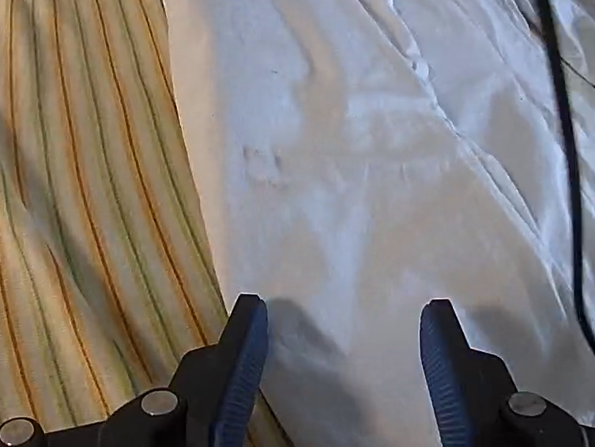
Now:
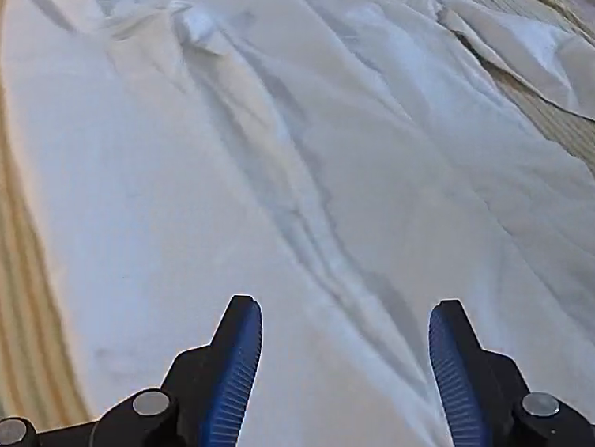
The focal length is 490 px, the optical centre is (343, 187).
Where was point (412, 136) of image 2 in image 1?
[485, 44]
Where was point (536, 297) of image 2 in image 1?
[588, 209]
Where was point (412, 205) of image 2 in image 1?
[494, 99]
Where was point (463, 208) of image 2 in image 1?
[531, 116]
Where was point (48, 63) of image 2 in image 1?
out of view
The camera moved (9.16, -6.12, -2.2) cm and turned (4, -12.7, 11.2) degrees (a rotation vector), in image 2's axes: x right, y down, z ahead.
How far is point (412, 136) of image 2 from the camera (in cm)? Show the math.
In image 1: (485, 44)
Lens distortion: too large to triangulate
Depth by eye ≈ 29.2 cm
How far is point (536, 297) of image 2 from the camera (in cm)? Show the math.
In image 1: (588, 209)
Lens distortion: too large to triangulate
Depth by eye ≈ 23.9 cm
